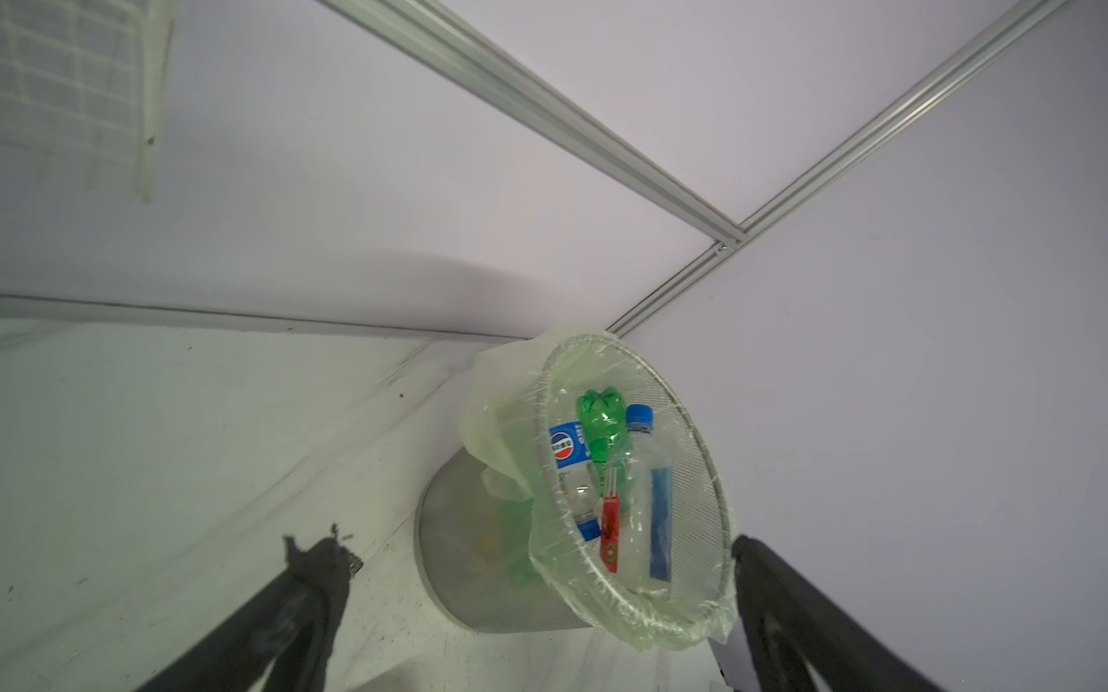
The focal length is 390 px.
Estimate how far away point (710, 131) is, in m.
0.494
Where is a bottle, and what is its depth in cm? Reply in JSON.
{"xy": [644, 572], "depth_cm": 37.2}
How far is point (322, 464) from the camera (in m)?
0.451
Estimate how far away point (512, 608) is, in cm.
36.8
